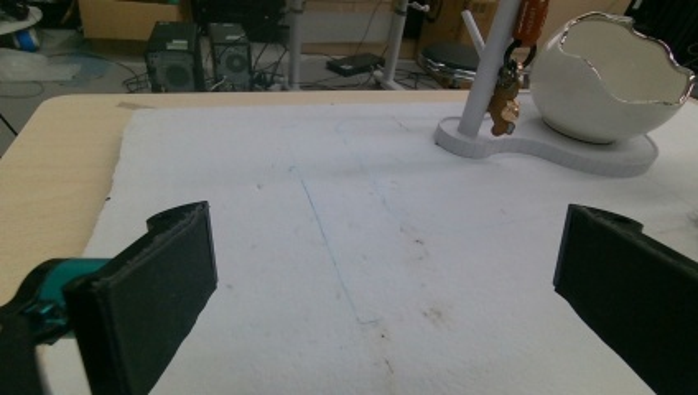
Estimate the extra distance from the camera to the brass key @ (502, 102) compared with the mat @ (346, 247). [centimeters] Just the number. Answer: 8.9
Looking at this photo, what's the depth of the point at (13, 176)? [centimeters] Just the number. Answer: 26.9
Next: the point at (685, 171) or the point at (145, 150), which is closer to the camera? Answer: point at (145, 150)
